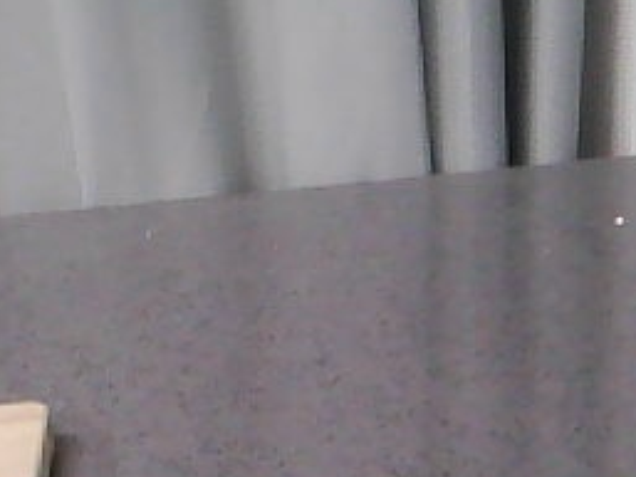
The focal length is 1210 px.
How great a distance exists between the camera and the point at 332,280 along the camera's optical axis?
646mm

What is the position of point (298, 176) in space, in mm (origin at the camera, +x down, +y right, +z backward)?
(-42, -13, -817)

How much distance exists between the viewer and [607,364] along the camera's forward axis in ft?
1.753

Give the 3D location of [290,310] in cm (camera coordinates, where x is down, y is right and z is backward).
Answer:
(3.7, -1.4, -61.4)

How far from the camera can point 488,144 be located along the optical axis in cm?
81.6

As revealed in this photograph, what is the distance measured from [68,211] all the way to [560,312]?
1.151ft

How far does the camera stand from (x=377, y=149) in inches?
31.74

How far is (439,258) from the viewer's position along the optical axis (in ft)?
2.187

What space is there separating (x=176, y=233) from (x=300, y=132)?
123 millimetres

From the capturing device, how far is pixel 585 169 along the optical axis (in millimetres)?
800

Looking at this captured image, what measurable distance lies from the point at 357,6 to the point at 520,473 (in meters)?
0.400

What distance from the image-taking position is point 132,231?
0.746 m

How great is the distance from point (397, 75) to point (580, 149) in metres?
0.143

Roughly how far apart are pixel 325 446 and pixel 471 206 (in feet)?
0.980

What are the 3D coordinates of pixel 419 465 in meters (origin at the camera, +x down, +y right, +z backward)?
(0.087, 0.039, -0.463)

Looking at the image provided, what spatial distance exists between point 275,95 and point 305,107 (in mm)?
21

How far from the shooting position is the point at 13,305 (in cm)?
64.6

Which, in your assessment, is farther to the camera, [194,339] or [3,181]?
[3,181]

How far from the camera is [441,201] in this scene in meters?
0.756
